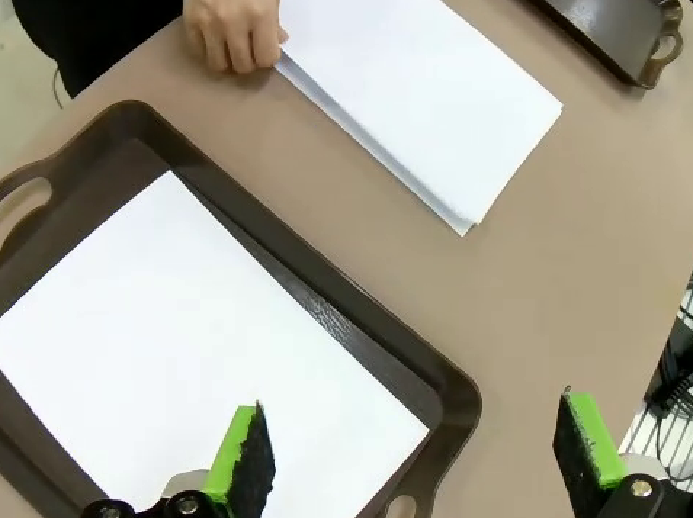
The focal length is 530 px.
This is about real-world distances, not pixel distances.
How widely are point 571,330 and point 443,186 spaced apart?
0.605 ft

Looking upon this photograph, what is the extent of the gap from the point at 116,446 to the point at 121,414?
0.080 ft

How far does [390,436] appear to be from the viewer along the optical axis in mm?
395

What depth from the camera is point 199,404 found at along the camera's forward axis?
368 millimetres

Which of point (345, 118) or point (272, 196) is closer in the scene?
point (272, 196)

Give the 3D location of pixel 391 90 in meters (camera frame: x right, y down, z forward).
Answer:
(0.042, -0.163, 0.490)

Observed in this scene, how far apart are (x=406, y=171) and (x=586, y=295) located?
216 mm

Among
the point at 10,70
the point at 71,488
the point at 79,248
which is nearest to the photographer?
the point at 71,488

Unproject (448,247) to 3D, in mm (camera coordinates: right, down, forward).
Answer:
(90, -10, 458)

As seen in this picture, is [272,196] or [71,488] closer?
[71,488]

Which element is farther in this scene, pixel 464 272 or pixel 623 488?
pixel 464 272

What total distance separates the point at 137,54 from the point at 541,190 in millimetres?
416

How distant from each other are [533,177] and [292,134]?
0.801 ft

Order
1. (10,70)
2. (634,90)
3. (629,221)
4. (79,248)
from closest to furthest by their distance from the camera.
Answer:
(79,248) → (629,221) → (634,90) → (10,70)

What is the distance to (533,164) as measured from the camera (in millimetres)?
508

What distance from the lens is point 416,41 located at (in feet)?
1.697

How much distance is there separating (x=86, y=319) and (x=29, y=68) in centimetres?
135.5

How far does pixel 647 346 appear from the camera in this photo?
48.4cm

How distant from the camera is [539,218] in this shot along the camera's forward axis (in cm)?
49.1

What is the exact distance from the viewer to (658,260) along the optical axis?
0.519 meters

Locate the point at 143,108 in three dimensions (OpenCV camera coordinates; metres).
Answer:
(-0.168, -0.122, 0.397)

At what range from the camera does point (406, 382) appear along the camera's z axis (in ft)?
1.345

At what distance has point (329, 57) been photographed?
0.485 m
